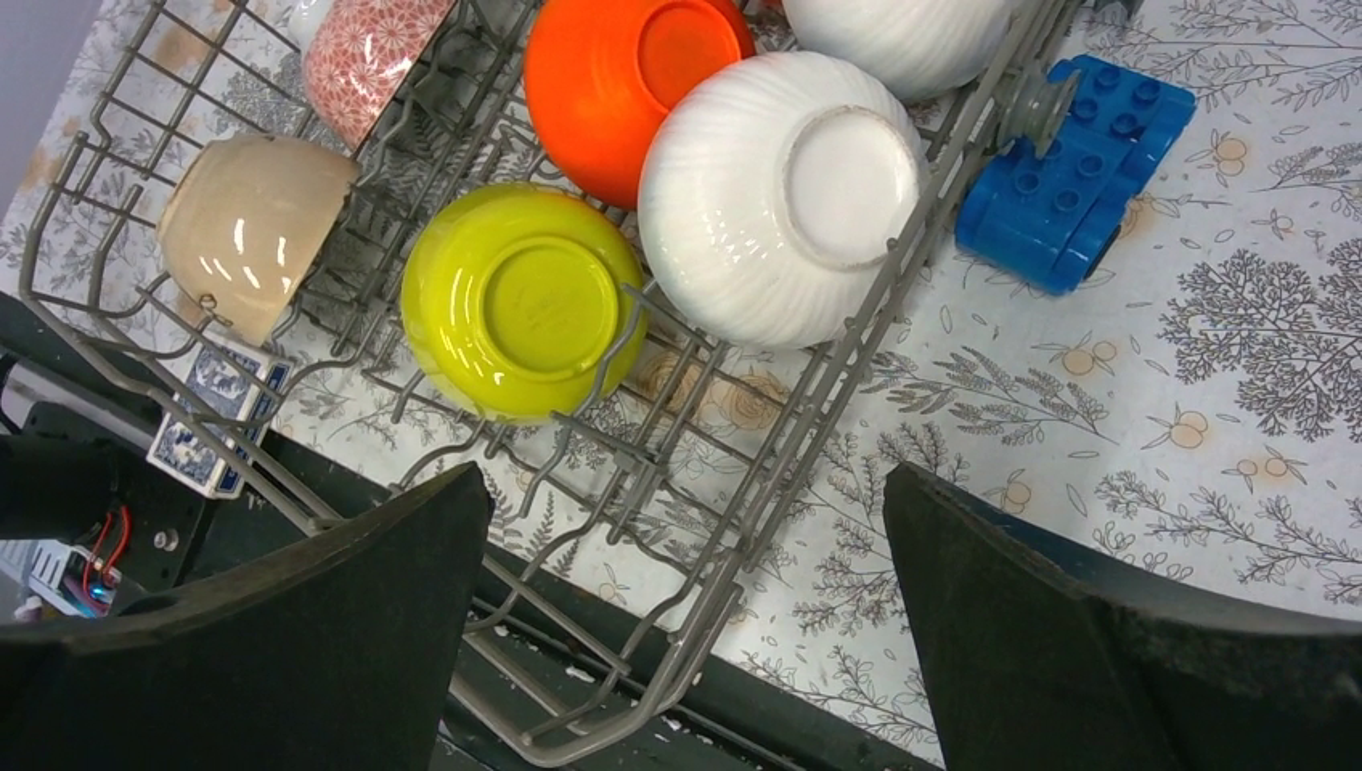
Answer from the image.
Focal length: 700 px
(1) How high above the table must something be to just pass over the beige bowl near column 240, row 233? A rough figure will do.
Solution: 4 inches
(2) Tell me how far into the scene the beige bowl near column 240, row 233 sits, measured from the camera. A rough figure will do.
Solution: 13 inches
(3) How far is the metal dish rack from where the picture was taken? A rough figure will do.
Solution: 16 inches
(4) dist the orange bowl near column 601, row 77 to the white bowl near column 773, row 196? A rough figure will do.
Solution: 4 inches
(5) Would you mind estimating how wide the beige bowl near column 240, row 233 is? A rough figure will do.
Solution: 3 inches
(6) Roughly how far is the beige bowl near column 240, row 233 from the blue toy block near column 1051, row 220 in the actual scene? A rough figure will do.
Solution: 14 inches
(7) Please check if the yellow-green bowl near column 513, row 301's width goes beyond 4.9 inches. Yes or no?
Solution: No
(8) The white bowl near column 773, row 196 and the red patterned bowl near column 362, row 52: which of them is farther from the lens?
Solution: The red patterned bowl
